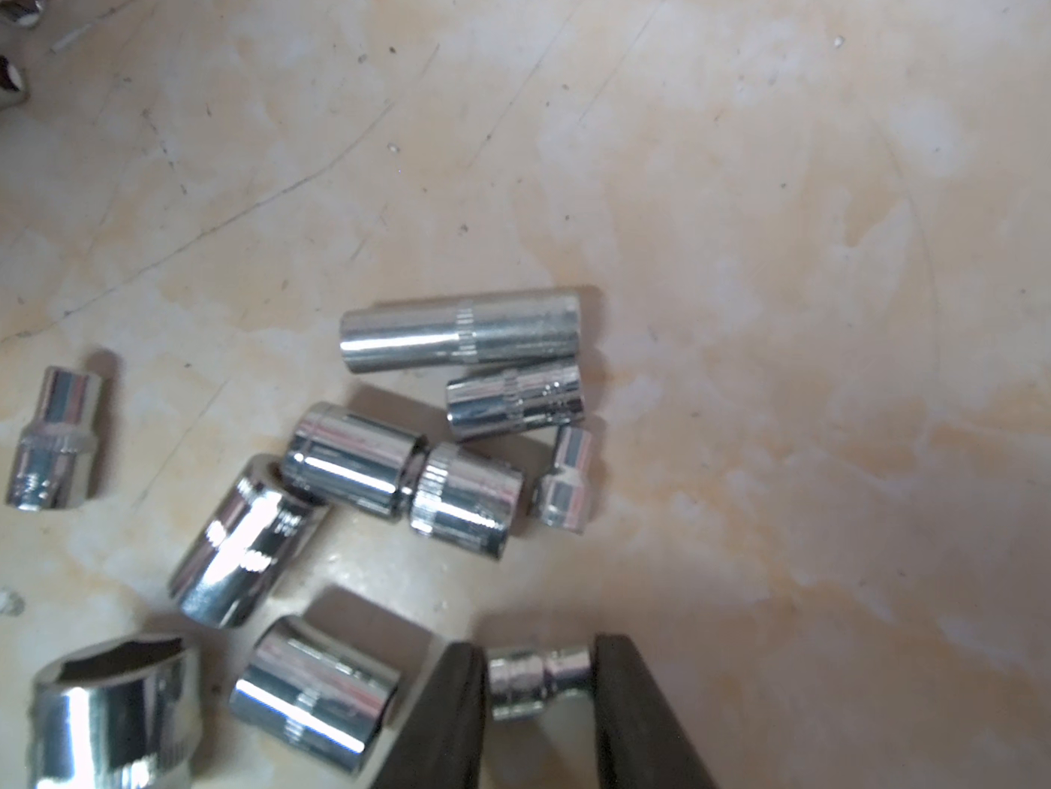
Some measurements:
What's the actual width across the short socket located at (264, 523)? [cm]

Approximately 1.6 centimeters

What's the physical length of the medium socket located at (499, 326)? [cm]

Approximately 4.6 centimeters

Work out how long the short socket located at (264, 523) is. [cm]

Approximately 2.8 centimeters

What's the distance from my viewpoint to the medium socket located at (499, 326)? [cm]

Approximately 9.6 centimeters

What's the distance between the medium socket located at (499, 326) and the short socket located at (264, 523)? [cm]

Approximately 5.4 centimeters

